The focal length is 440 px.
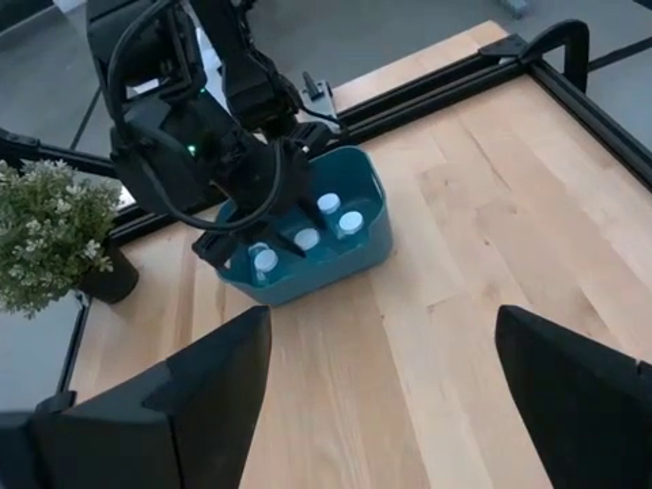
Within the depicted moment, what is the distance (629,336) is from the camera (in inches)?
14.04

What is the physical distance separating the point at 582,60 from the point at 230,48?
0.48 m

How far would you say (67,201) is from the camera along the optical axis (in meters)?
0.54

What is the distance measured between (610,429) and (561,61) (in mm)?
679

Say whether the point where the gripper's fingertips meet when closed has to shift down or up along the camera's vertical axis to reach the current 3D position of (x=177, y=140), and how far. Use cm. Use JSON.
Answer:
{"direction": "up", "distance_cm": 9.5}

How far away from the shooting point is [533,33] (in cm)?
208.4

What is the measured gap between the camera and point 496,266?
44.5 centimetres

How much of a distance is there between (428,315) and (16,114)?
429.2 cm

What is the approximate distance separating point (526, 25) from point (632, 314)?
2.26 meters

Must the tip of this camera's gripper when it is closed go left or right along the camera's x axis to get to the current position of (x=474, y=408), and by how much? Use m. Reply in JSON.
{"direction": "right", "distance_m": 0.113}

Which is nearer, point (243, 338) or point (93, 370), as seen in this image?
point (243, 338)

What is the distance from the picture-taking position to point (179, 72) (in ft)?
1.12

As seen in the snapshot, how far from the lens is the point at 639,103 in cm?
156.9

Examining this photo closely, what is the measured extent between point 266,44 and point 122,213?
112.79 inches

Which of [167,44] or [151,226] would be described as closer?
[167,44]

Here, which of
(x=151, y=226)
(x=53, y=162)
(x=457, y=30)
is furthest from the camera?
(x=457, y=30)

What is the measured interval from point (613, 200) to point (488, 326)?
0.19 meters

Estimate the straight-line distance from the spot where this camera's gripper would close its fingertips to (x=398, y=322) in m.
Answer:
0.35

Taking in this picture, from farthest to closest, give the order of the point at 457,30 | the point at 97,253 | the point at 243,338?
the point at 457,30 > the point at 97,253 > the point at 243,338

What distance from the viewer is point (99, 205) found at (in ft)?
1.83

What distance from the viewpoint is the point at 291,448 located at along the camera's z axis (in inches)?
16.14

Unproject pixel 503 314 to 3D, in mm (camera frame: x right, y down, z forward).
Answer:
(42, 17, 103)

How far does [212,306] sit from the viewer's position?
1.855 feet

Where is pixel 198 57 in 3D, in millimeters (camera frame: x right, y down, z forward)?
(-102, -150, 356)

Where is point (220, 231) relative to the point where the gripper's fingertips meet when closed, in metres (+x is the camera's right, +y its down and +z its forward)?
(-0.107, -0.030, 0.285)

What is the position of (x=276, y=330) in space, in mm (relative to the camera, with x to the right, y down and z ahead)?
(-56, 98, 503)

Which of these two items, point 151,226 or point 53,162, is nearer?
point 53,162
